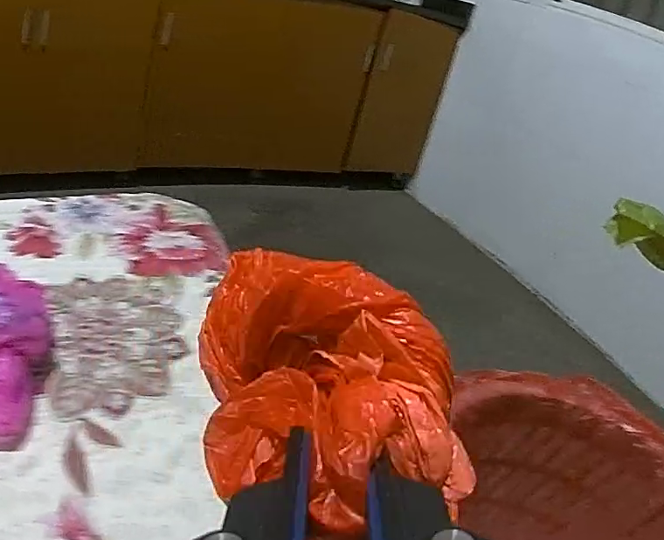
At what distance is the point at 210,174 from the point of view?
1882mm

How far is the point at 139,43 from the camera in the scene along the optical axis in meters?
1.471

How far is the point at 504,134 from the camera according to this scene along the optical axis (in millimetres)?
1860

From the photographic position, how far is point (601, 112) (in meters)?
1.503

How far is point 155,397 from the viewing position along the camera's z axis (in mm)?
308

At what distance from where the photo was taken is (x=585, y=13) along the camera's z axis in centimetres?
155.9

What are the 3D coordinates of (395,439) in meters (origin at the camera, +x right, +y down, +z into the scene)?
(0.014, 0.036, 0.111)

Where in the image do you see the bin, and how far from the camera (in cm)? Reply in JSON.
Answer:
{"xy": [584, 485], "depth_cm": 42.2}

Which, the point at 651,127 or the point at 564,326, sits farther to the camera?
the point at 564,326

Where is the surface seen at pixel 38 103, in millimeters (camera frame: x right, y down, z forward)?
(-888, -523, 1409)

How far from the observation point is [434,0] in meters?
2.052

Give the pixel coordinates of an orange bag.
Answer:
(327, 371)

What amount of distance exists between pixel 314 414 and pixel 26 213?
44.4 cm

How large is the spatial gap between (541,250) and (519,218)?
148mm

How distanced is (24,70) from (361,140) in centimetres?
126.0

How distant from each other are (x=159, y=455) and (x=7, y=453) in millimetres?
88

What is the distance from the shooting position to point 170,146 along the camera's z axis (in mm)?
1714

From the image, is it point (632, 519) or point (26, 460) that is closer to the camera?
point (26, 460)

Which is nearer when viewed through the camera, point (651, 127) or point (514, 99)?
point (651, 127)
